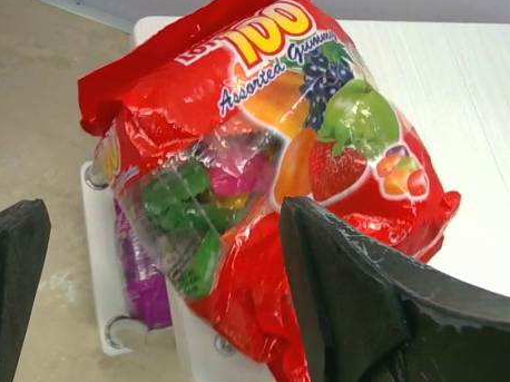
How far are the fingers' ends from the purple bag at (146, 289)?
a: 31.7 centimetres
b: 46.6 centimetres

a: 31.7 centimetres

